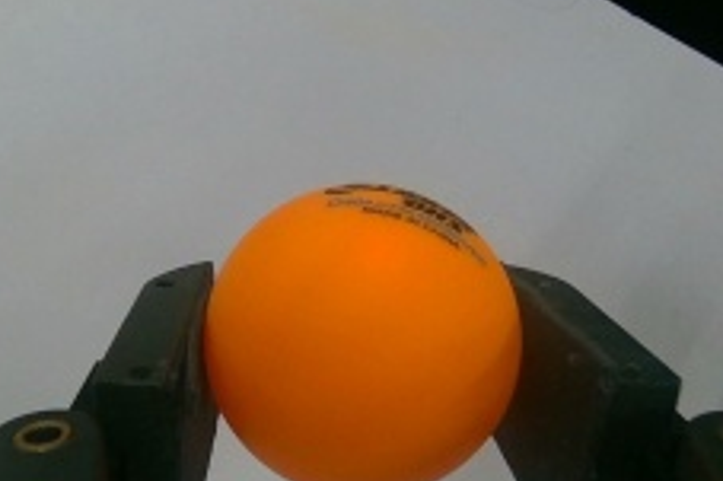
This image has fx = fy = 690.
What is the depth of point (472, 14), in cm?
33.7
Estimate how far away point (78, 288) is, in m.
0.22
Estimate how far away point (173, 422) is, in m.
0.08
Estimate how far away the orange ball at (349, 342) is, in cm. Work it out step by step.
Real size ≈ 4.1 cm
Endpoints: (205, 342), (520, 342)
Size in pixels = 520 - 205 = 315 px
Depth = focal length × real size / size in pixels = 690 × 4.1 / 315 = 9.0 cm
